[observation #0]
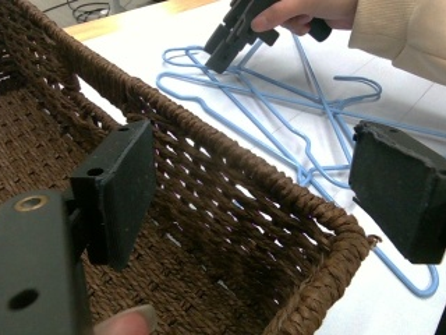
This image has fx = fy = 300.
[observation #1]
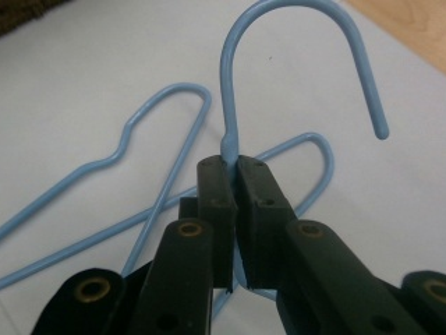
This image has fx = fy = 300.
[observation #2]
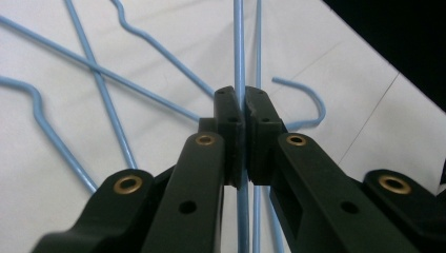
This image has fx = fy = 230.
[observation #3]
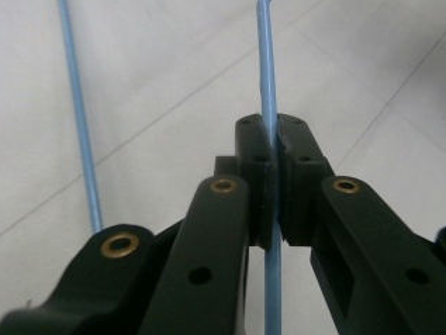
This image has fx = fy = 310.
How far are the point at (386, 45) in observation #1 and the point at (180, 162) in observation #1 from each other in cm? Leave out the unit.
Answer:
17.3
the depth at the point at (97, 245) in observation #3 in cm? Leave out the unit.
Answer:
6.5
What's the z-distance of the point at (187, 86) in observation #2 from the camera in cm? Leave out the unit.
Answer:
19.2
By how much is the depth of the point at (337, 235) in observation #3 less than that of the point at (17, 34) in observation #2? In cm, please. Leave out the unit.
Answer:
9.0
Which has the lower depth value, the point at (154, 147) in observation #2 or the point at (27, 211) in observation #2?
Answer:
point at (27, 211) in observation #2
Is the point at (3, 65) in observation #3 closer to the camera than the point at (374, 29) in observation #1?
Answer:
Yes.
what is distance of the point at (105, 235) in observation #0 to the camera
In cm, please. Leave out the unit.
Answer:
8.0
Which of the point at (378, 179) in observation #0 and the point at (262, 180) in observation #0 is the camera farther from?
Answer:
point at (262, 180) in observation #0
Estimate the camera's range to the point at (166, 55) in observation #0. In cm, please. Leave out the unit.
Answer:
41.9
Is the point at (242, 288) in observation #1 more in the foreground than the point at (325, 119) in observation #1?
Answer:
Yes.
